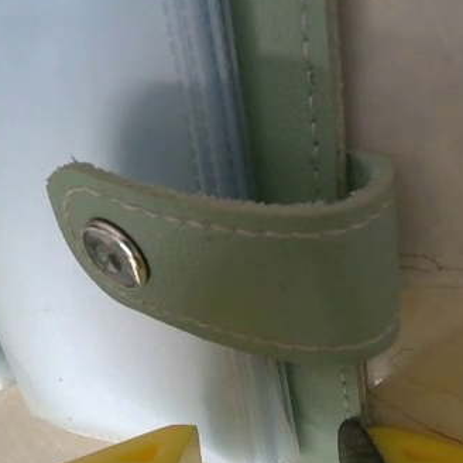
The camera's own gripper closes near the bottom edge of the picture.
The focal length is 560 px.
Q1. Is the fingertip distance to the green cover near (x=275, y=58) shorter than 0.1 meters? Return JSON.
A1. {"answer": true}

